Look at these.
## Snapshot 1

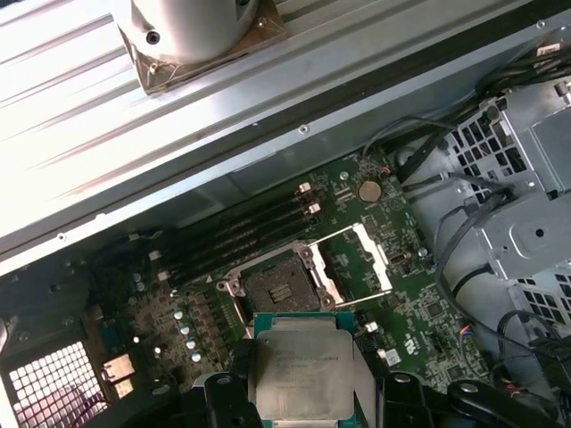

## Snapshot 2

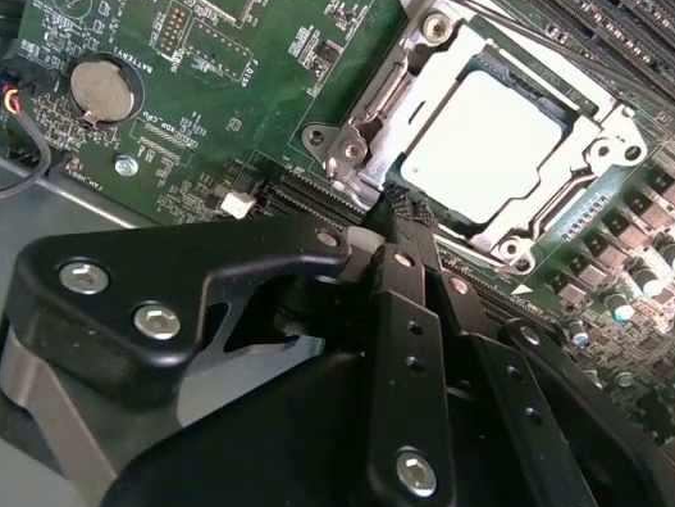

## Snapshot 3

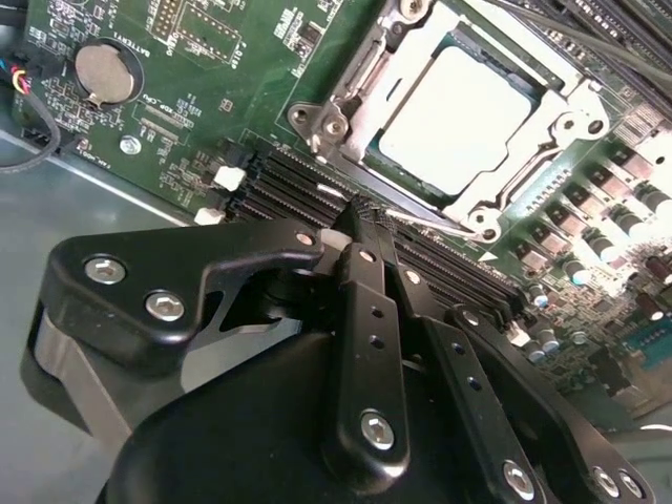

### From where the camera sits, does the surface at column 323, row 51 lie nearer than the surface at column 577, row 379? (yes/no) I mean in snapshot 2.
no

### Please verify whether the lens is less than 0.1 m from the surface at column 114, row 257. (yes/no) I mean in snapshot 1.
no

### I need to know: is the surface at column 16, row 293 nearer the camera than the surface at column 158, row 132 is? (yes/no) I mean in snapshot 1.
yes

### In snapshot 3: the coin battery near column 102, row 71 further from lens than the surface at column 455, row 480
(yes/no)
yes

